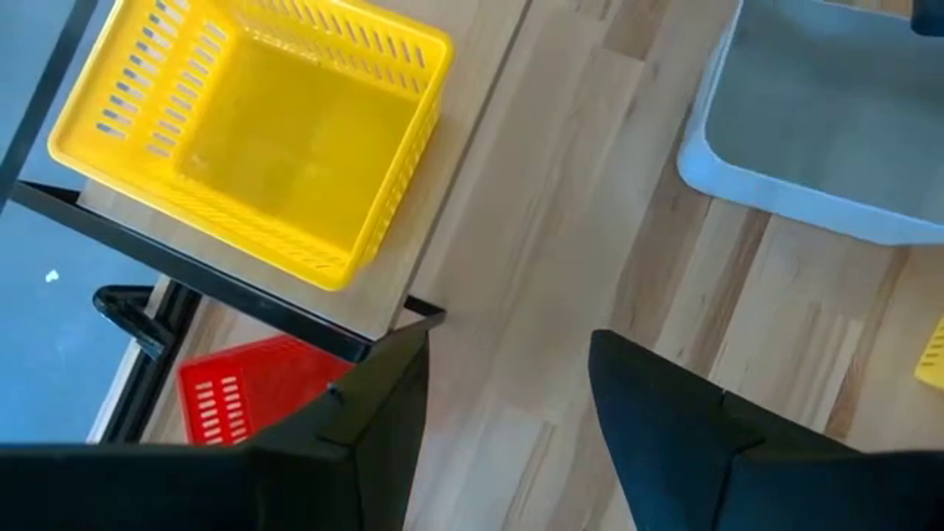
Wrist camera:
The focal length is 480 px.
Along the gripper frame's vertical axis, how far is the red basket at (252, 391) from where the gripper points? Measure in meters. Go 0.177 m down.
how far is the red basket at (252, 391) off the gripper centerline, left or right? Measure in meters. Estimate: 0.197 m left.
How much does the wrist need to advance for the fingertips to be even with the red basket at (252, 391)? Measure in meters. Something like 0.242 m.
